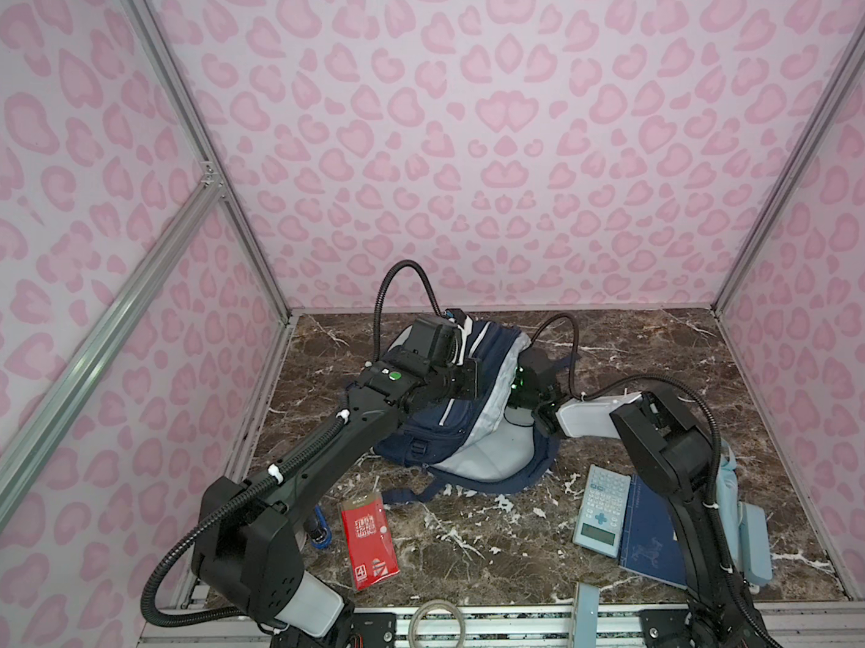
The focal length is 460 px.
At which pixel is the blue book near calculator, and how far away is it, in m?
(650, 545), 0.834 m
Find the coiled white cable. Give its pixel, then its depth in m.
(430, 603), 0.765 m
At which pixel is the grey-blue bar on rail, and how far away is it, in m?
(586, 625), 0.751 m
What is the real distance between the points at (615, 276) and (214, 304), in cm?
95.3
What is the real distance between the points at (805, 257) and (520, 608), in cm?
90.6
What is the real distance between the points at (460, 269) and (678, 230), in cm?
53.5
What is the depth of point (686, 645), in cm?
73.6
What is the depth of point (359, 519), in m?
0.88
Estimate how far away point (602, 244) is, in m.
1.12
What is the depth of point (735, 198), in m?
1.03
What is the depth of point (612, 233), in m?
1.10
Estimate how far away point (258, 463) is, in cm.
95.4
